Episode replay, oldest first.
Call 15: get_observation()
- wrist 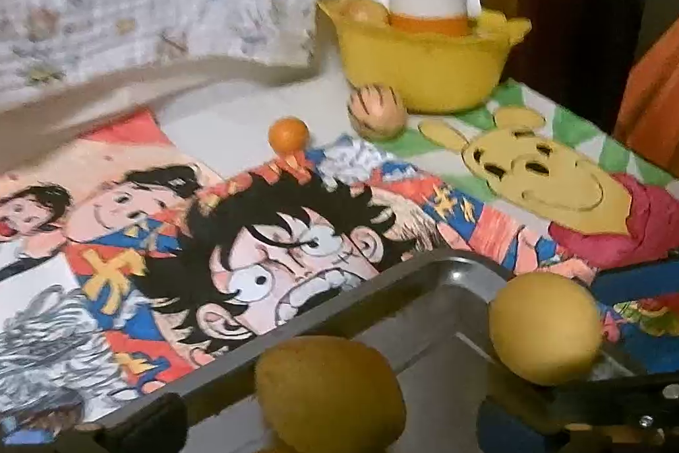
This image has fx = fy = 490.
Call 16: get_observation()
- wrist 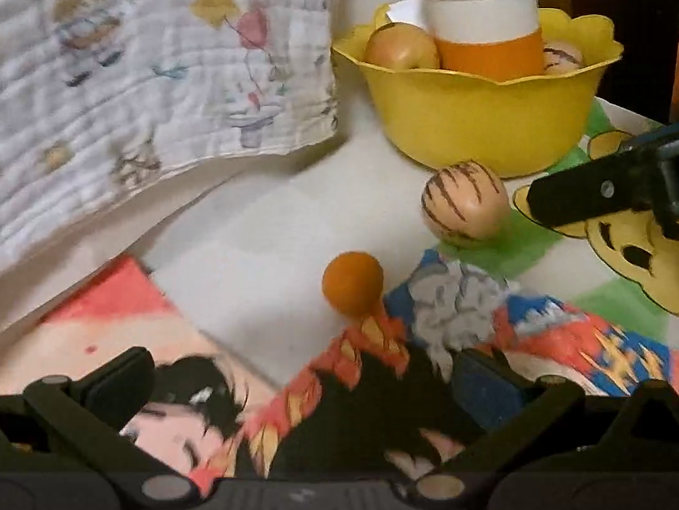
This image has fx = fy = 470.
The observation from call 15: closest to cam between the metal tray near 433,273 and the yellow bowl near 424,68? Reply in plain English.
In the comparison between the metal tray near 433,273 and the yellow bowl near 424,68, the closer to the camera is the metal tray.
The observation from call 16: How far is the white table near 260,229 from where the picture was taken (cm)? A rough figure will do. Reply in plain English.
Seen from the camera, the white table near 260,229 lies at a depth of 34 centimeters.
